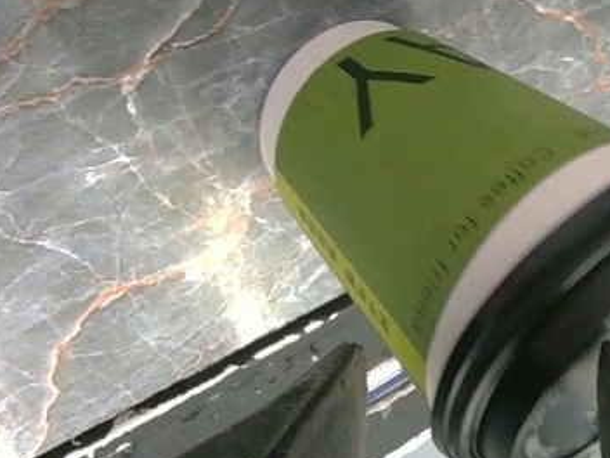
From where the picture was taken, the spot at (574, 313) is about 12.9 centimeters away.
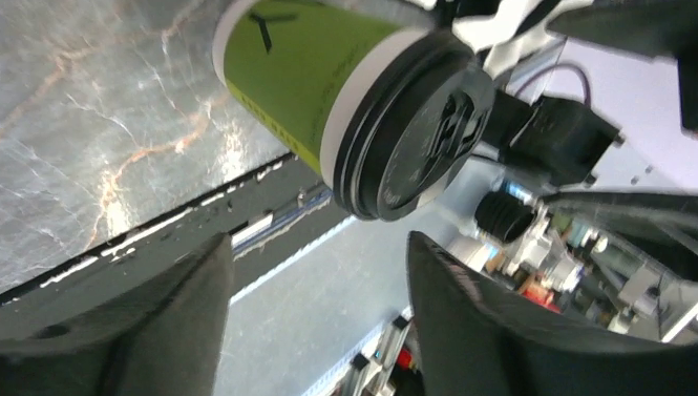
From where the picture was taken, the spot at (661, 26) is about 20.6 centimeters away.
